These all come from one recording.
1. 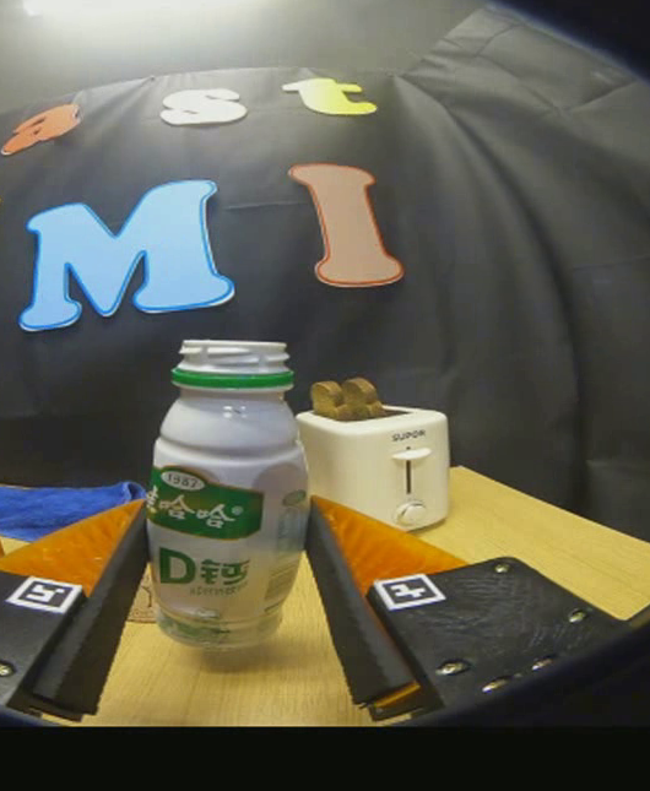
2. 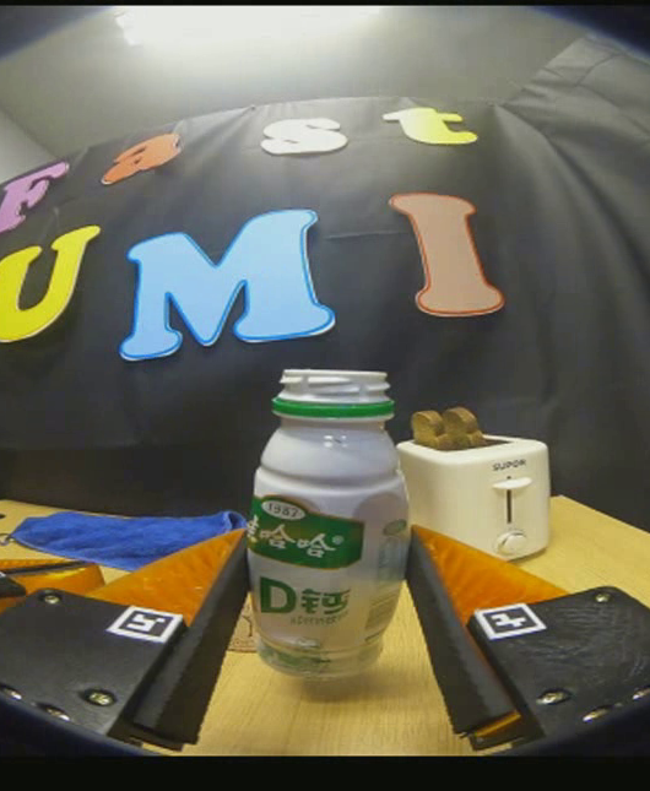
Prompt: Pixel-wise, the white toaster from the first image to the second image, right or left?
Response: right

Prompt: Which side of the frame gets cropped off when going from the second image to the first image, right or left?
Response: left

